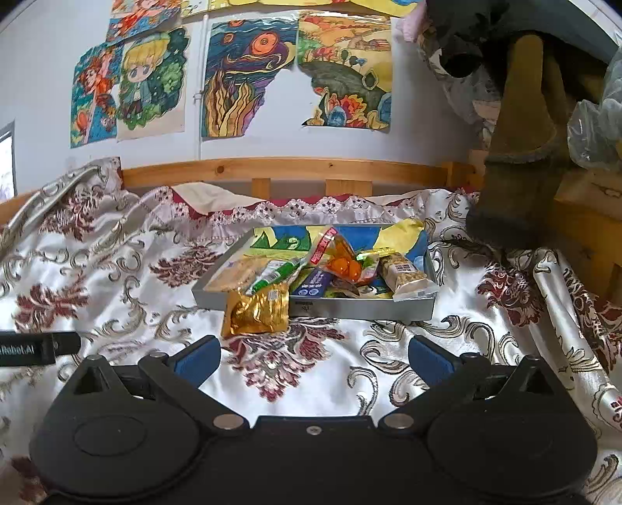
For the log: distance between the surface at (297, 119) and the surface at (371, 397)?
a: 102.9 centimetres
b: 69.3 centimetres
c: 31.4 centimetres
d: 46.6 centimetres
b
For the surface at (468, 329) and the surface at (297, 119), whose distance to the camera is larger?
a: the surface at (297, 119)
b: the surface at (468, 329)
a
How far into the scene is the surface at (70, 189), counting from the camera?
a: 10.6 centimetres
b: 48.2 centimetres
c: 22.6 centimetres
b
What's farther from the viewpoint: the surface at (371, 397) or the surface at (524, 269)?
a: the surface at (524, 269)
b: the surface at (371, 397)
a
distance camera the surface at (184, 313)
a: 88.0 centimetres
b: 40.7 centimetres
b
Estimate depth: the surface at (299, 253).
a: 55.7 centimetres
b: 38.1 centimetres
a
